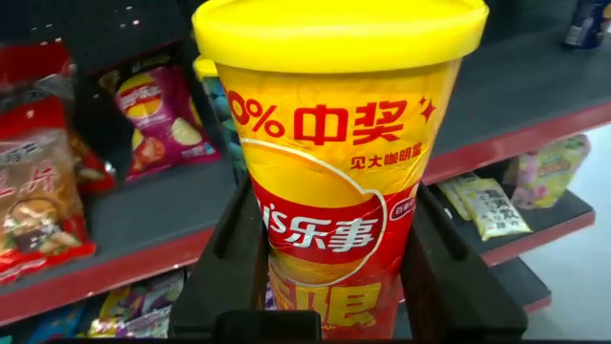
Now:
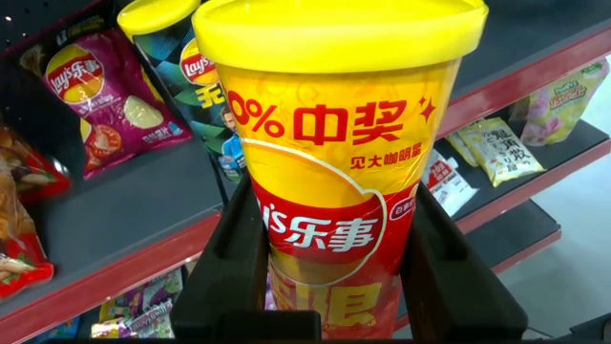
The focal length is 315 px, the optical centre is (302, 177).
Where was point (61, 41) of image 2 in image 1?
[135, 69]
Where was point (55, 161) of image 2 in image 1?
[107, 163]
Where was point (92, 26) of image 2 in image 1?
[161, 61]
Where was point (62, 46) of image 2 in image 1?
[135, 73]
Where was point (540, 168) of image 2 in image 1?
[527, 229]
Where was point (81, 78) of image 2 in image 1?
[145, 99]
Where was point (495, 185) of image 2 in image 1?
[485, 240]
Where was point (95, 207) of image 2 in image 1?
[134, 203]
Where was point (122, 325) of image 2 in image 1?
[121, 324]
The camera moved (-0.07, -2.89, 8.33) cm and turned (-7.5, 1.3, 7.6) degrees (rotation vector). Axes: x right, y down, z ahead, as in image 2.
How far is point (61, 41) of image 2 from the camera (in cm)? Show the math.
In image 1: (135, 69)
Lens distortion: small
Without the rotation = (135, 69) rotated by (7.5, -1.3, -7.6) degrees = (100, 44)
Parallax in x = 100 − 61 = 39 px
Pixels from centre = 100 − 302 = -202 px
Depth = (focal length × move right − pixels from centre × move ahead) ÷ parallax = (315 × (-0.07) − (-202) × 8.33) ÷ 39 = (-22.05 − (-1682.66)) ÷ 39 = 1660.61 ÷ 39 = 42.6 cm
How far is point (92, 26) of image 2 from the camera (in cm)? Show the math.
In image 1: (161, 61)
Lens distortion: small
Without the rotation = (161, 61) rotated by (7.5, -1.3, -7.6) degrees = (126, 32)
Parallax in x = 126 − 92 = 34 px
Pixels from centre = 126 − 302 = -176 px
Depth = (focal length × move right − pixels from centre × move ahead) ÷ parallax = (315 × (-0.07) − (-176) × 8.33) ÷ 34 = (-22.05 − (-1466.08)) ÷ 34 = 1444.03 ÷ 34 = 42.5 cm
